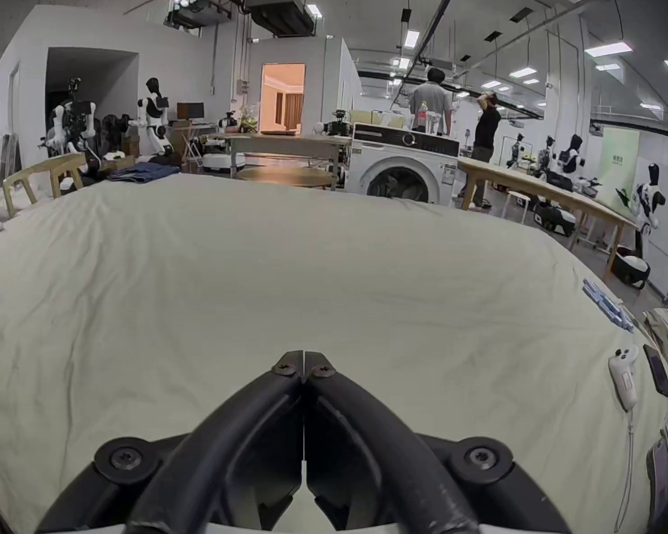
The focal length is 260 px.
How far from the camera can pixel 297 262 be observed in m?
0.444

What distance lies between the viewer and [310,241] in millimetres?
522

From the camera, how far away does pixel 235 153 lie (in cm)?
163.3

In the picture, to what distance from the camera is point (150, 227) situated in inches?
18.82

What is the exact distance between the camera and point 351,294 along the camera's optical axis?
0.386 meters

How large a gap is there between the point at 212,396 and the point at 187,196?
0.692 metres

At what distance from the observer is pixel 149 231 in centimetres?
46.2

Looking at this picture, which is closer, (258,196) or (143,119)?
(258,196)

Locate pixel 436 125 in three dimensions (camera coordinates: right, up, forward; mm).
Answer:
(585, 753, 1200)

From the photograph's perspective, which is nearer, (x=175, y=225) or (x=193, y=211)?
(x=175, y=225)

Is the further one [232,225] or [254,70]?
[254,70]

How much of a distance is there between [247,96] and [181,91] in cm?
178.1

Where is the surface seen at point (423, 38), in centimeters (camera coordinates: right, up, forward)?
(268.4, 603.1, 482.2)

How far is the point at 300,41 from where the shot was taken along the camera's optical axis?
4463 millimetres

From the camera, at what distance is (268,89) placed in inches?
212.80

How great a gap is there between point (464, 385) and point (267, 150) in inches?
63.29

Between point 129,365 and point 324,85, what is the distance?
21.215 feet
